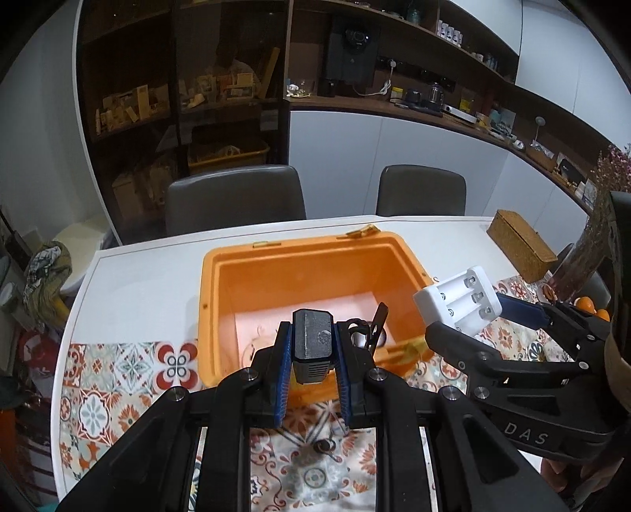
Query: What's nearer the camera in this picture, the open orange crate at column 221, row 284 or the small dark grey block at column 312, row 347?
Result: small dark grey block
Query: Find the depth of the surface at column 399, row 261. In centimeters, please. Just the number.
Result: 35.0
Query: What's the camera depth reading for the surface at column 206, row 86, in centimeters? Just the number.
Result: 78.2
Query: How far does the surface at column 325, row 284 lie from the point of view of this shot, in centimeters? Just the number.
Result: 40.2
